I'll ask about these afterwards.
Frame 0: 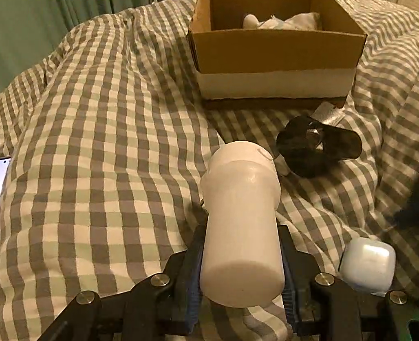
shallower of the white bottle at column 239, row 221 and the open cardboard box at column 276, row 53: white bottle
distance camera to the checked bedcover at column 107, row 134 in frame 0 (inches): 7.5
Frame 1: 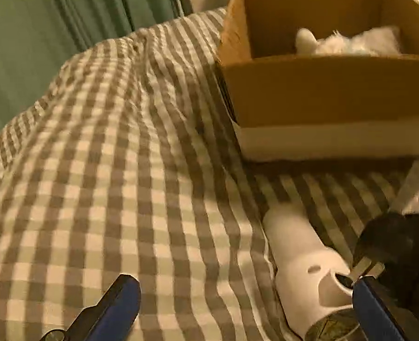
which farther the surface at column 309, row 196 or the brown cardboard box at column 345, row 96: surface at column 309, row 196
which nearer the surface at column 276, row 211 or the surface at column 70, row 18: surface at column 276, row 211
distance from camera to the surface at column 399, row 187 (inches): 7.4
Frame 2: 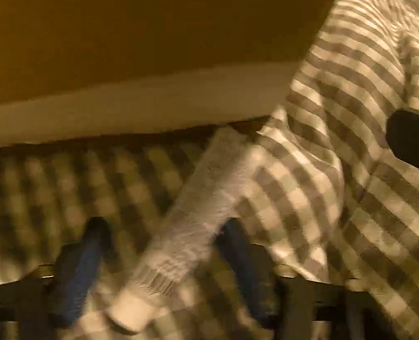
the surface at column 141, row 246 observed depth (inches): 4.4
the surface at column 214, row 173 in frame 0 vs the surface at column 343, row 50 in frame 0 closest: surface at column 214, row 173 in frame 0
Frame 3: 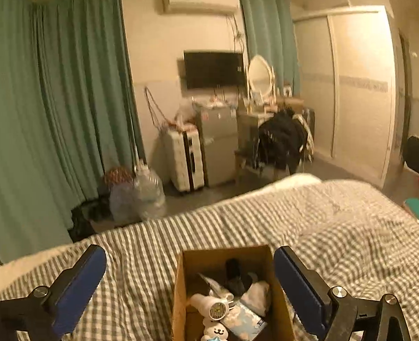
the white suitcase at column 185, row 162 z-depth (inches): 78.9
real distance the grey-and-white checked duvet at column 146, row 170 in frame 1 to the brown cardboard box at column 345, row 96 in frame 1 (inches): 5.6
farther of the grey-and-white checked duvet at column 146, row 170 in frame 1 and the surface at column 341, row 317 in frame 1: grey-and-white checked duvet at column 146, row 170 in frame 1
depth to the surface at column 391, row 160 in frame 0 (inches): 8.3
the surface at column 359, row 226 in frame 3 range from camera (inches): 17.6
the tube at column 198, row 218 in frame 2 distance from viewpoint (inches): 4.5
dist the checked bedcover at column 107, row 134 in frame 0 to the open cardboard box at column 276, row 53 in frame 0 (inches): 7.0
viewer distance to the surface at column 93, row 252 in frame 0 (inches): 4.7
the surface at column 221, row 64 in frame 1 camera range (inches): 6.5
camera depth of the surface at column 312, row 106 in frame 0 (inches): 11.2
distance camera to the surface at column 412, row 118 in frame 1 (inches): 6.2
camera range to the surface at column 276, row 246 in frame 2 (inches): 4.7
